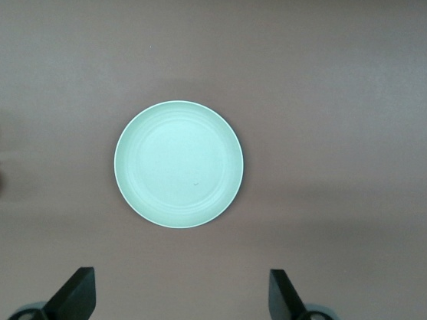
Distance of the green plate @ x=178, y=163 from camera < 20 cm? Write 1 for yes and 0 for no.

0

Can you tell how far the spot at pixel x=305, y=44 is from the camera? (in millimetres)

about 526 mm

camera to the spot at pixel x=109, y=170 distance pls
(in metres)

about 0.539 m

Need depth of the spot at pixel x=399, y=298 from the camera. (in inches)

about 22.5 in

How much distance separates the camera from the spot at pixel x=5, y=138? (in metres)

about 0.528 m

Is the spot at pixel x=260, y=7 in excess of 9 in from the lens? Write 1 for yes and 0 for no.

1

